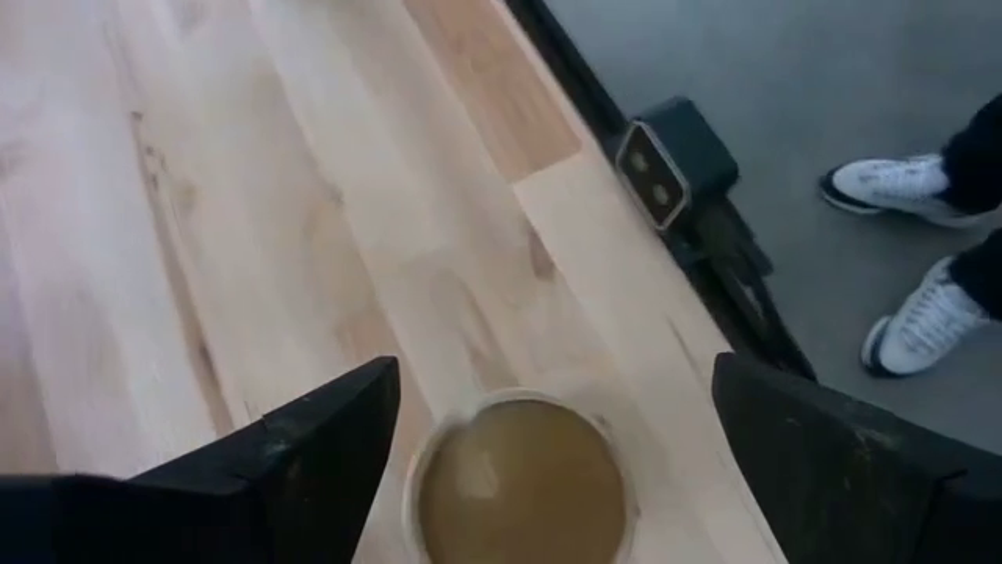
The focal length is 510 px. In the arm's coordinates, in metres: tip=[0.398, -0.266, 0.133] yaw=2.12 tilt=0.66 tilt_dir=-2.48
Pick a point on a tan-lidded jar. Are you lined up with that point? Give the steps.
Tan-lidded jar: pixel (522, 480)
Spot straight below the gripper: (551, 415)
Error right in the picture ≈ -0.008 m
Error up in the picture ≈ -0.023 m
Picture right, in the arm's axes = (cos(yaw), sin(yaw)) = (cos(2.12), sin(2.12)) = (-0.522, 0.853)
Picture up, in the arm's axes = (-sin(yaw), cos(yaw)) = (-0.853, -0.522)
Move = error right * picture right + error up * picture up = -0.008 * (-0.522, 0.853) + (-0.023) * (-0.853, -0.522) = (0.024, 0.005) m
Target = tip + move = (0.398, -0.266) + (0.024, 0.005) = (0.422, -0.261) m
Distance to move = sqrt(0.024^2 + 0.005^2) = 0.025 m
Lined up (within 0.02 m)? 0.025 >= 0.02, so no
